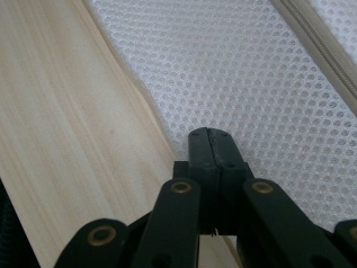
The surface at (296, 20) and the surface at (21, 197) are 15.9 centimeters apart.
distance from the surface at (340, 35) to the beige zipper near (337, 71) is roughly 1.8 centimeters
The camera is separated from the surface at (296, 20) by 11.5 centimeters.
Of the surface at (16, 30) and the beige zipper near (337, 71), the shallower in depth is the beige zipper near (337, 71).
The distance between the camera and the surface at (21, 197) comes out to 12.3 centimeters.
A straight line from the surface at (125, 160) to the surface at (216, 67) would be 6.3 centimeters long.
The surface at (113, 101) sits 12.2 centimeters from the camera.
Between the surface at (113, 101) and the surface at (16, 30), the distance is 6.8 centimeters.
